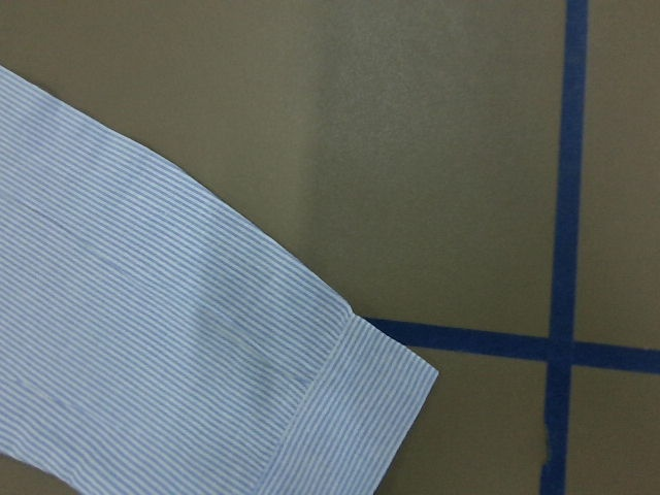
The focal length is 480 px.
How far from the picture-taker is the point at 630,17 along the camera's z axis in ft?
0.701

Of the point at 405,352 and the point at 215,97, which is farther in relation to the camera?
the point at 215,97

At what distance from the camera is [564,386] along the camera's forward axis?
0.646 feet

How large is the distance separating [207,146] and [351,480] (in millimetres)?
157

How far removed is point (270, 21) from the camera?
225 mm

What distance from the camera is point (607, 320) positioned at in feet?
0.657

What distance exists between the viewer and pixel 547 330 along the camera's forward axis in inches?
7.92

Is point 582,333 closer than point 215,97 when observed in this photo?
Yes

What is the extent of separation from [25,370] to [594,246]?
0.253 m

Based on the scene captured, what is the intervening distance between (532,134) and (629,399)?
119mm

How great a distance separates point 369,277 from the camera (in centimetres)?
20.9

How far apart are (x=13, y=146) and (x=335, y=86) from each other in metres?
0.154

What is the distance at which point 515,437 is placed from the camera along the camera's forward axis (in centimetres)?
19.7

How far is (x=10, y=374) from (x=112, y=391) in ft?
0.154

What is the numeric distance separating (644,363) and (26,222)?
0.911 feet

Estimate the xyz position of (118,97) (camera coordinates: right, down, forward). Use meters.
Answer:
(-0.101, -0.070, 0.226)

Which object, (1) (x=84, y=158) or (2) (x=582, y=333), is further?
(1) (x=84, y=158)

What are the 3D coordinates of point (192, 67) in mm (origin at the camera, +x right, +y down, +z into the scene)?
(-66, -84, 225)

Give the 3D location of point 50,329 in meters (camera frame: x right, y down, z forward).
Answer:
(-0.125, 0.037, 0.212)

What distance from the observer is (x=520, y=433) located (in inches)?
7.77

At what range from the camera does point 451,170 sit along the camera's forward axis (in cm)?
21.1
